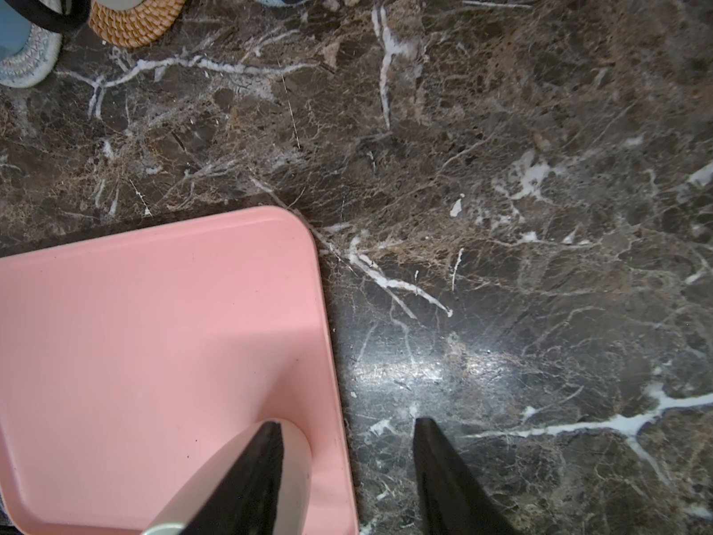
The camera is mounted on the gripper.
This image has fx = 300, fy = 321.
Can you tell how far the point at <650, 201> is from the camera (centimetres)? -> 18.1 cm
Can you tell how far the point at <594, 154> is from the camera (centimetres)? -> 18.3 cm
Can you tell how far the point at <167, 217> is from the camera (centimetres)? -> 24.2 cm
